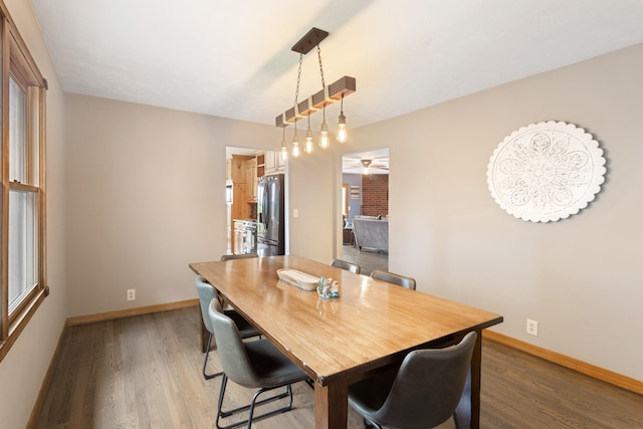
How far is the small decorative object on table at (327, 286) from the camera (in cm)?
185.7
